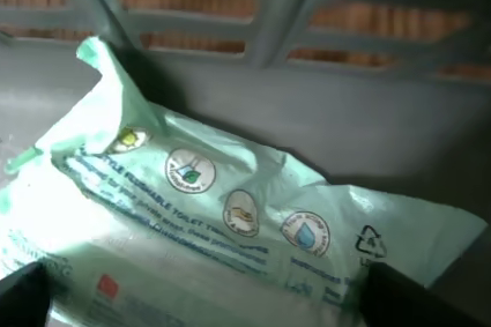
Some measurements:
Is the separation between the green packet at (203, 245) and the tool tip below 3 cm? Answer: Yes.
